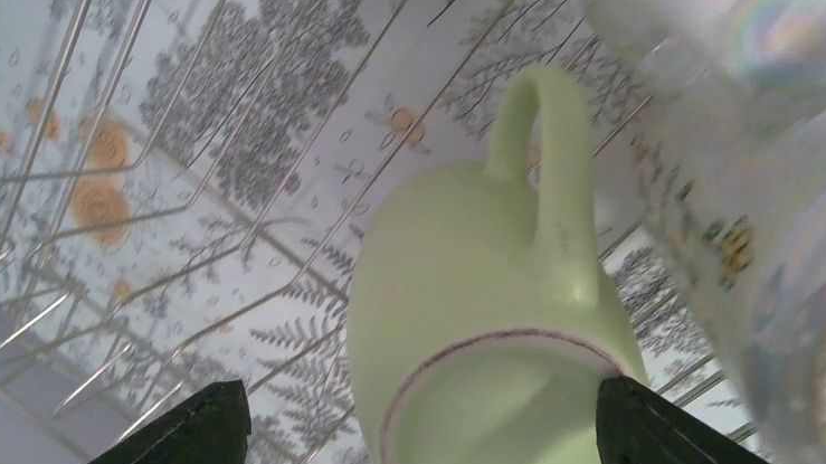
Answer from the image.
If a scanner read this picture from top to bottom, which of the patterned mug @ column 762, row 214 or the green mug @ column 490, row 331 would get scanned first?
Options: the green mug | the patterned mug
the patterned mug
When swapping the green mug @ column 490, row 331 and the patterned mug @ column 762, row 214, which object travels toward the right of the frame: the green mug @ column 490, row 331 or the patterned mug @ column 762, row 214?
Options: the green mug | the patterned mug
the green mug
